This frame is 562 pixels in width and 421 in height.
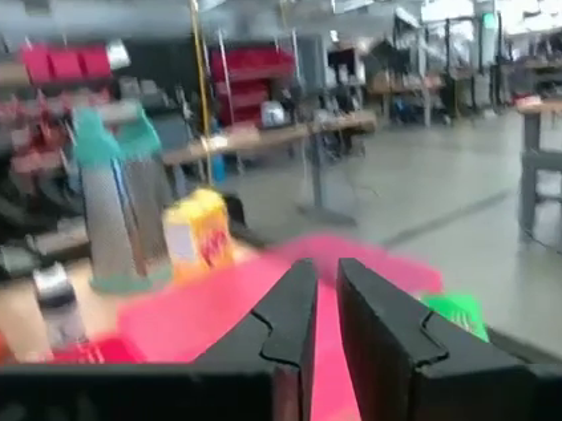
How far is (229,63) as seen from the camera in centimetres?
502.9

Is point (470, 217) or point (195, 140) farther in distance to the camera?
point (470, 217)

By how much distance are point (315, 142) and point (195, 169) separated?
1358mm

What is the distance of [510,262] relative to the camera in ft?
7.865

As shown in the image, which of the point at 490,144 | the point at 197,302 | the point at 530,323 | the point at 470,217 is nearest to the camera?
the point at 197,302

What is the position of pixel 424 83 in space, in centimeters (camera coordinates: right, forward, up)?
(200.3, 594.2, 178.2)

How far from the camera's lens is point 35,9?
419.4cm

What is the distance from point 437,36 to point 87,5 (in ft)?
14.218

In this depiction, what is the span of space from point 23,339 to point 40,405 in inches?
21.52

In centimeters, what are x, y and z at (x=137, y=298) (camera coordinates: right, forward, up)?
(-18.8, 56.4, -11.5)

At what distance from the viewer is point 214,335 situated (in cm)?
46.2

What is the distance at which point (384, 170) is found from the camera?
472.1 cm

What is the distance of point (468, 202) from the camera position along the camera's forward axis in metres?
3.430

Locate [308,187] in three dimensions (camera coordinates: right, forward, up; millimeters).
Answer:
(280, 4322, 228)

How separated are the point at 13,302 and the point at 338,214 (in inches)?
117.73

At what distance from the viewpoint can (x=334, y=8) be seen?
5.412 meters

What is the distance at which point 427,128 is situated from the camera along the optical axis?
6.380 metres

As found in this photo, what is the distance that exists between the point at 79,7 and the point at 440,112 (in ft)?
15.631

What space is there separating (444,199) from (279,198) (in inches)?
59.27

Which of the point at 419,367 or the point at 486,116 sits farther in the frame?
the point at 486,116

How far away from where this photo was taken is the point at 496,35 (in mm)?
5629

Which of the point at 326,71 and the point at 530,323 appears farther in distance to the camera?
the point at 326,71

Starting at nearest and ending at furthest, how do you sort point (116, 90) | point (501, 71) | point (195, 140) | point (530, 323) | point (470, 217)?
1. point (530, 323)
2. point (116, 90)
3. point (195, 140)
4. point (470, 217)
5. point (501, 71)
